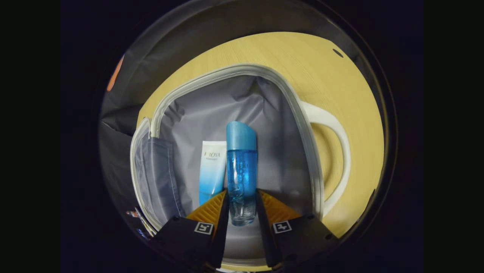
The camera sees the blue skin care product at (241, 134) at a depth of 16.6 centimeters.
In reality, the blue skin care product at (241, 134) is 4.0 centimeters wide.
